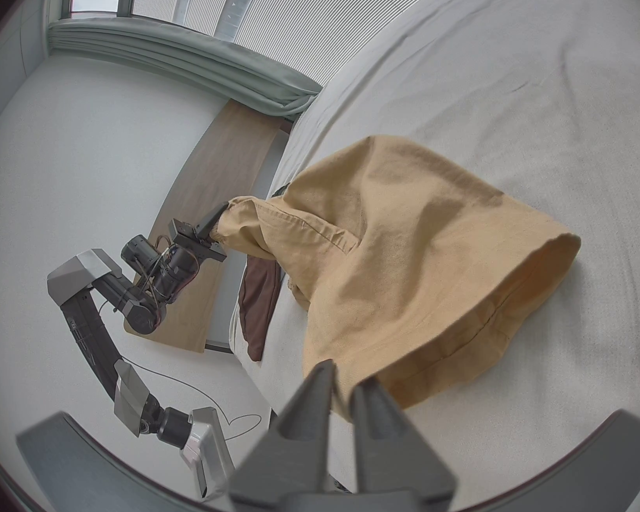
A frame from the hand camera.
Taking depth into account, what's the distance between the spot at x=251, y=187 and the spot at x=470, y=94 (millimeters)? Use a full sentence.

The direct distance between the spot at x=251, y=187 and the spot at x=470, y=94 works out to 1082 mm.

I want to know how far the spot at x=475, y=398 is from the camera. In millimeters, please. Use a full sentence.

From the look of it, the spot at x=475, y=398 is 101 mm from the camera.

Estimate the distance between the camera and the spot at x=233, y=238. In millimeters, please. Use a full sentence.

From the lens, the spot at x=233, y=238 is about 287 mm away.

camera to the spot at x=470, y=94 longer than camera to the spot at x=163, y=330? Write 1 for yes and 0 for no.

0

